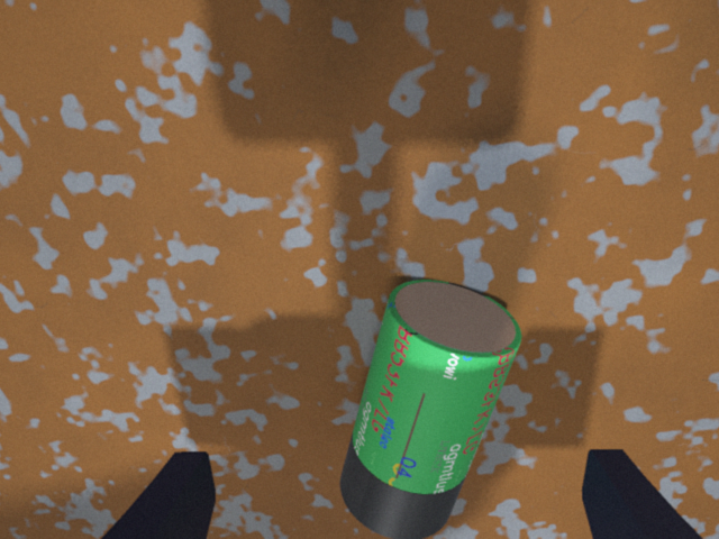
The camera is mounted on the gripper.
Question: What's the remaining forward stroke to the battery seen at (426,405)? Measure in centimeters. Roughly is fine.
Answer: About 2 cm

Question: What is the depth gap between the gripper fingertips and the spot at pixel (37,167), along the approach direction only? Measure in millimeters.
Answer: About 55 mm

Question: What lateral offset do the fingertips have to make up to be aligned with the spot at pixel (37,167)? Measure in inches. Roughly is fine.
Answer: 4 in left

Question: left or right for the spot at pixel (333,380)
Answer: Left

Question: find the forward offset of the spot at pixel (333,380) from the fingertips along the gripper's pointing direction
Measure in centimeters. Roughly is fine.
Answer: About 6 cm

